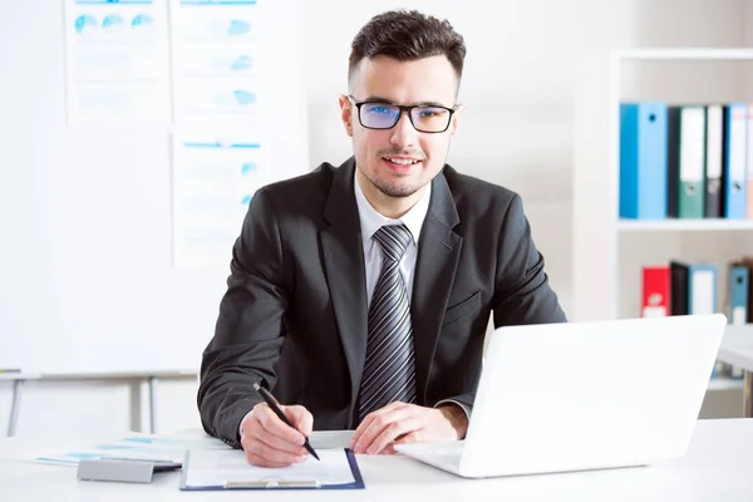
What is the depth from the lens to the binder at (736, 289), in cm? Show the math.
Opposite edges: (746, 257), (746, 322)
Actual size across the view: about 19.5 cm
Apparent size = 322 - 257 = 65 px
Focal length: about 1070 px
Distance = focal length * actual size / apparent size = 1070 * 19.5 / 65 = 321.0 cm
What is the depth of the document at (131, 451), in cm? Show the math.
Opposite edges: (44, 453), (229, 446)
Actual size across the view: about 26.7 cm
Apparent size = sqrt((229 - 44)^2 + (453 - 446)^2) = 185 px
Distance = focal length * actual size / apparent size = 1070 * 26.7 / 185 = 154.4 cm
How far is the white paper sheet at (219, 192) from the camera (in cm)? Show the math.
Opposite edges: (217, 140), (217, 265)
Actual size across the view: about 35.3 cm
Apparent size = 265 - 140 = 125 px
Distance = focal length * actual size / apparent size = 1070 * 35.3 / 125 = 302.2 cm
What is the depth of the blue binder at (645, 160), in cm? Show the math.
Opposite edges: (643, 102), (643, 218)
Actual size across the view: about 33.4 cm
Apparent size = 218 - 102 = 116 px
Distance = focal length * actual size / apparent size = 1070 * 33.4 / 116 = 308.1 cm
